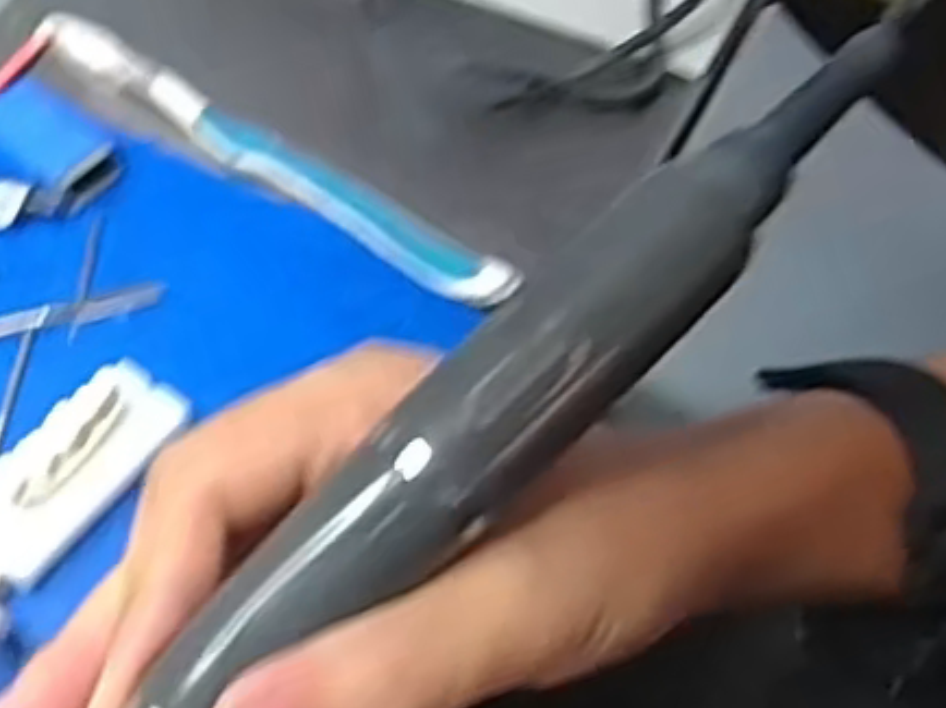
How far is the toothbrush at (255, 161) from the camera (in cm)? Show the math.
Edges: (38, 26), (505, 297)
Physical size parallel to the image plane ≈ 16.5 cm
Apparent size = sqrt((505 - 38)^2 + (297 - 26)^2) = 540 px
Focal length ≈ 1230 px
Distance = focal length * physical size / apparent size = 1230 * 16.5 / 540 = 37.6 cm
